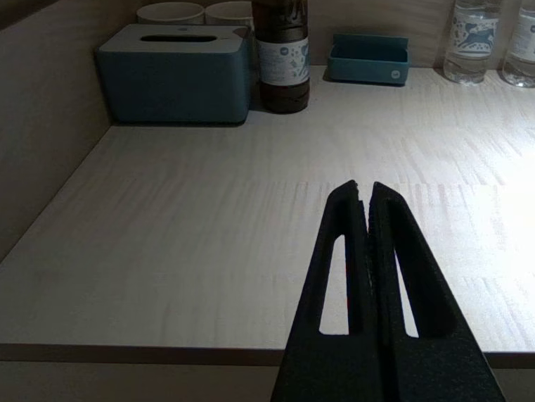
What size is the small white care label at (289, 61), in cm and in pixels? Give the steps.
Actual size ≈ 5.9 cm
Endpoints: (259, 63), (308, 61)
Size in the image = √((308 - 259)² + (63 - 61)²) = 49 px
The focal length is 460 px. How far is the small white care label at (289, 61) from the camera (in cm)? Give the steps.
Depth = focal length × actual size / size in the image = 460 × 5.9 / 49 = 55.4 cm
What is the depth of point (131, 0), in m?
0.60
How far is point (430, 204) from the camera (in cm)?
44.0
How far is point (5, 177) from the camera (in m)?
0.37
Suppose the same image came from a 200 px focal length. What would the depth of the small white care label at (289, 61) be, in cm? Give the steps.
Depth = focal length × actual size / size in the image = 200 × 5.9 / 49 = 24.1 cm
